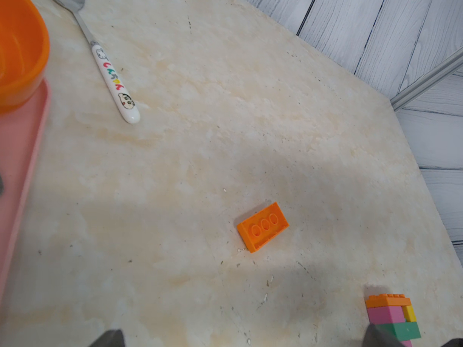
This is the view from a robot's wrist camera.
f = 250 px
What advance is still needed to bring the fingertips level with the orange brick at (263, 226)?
Along the tool axis, the orange brick at (263, 226) sits beyond the tool tip by 6.8 inches.
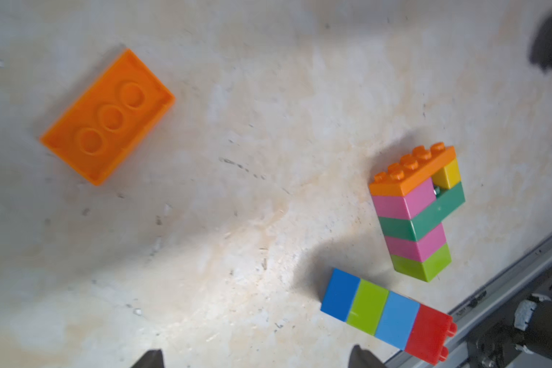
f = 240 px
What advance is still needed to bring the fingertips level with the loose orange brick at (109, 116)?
Along the tool axis, the loose orange brick at (109, 116) sits beyond the tool tip by 2.9 inches.
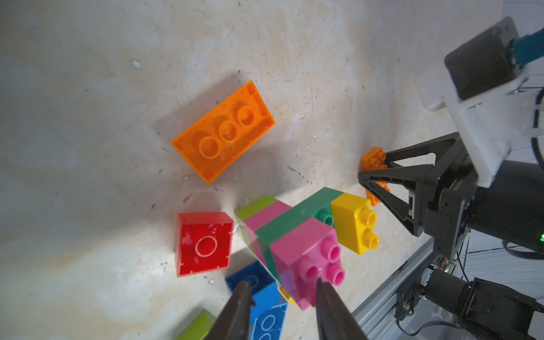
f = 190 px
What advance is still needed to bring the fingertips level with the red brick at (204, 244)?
Along the tool axis, the red brick at (204, 244) sits beyond the tool tip by 1.1 inches.
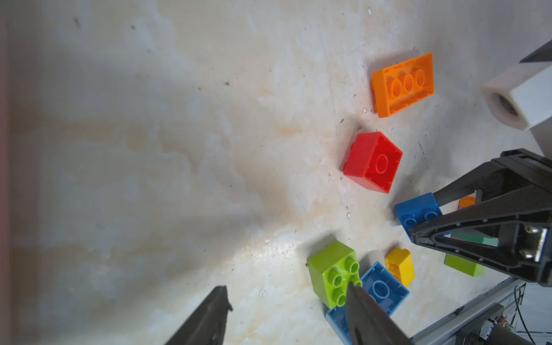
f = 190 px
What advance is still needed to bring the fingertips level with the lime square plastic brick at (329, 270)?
Along the tool axis, the lime square plastic brick at (329, 270) sits beyond the tool tip by 1.2 inches.
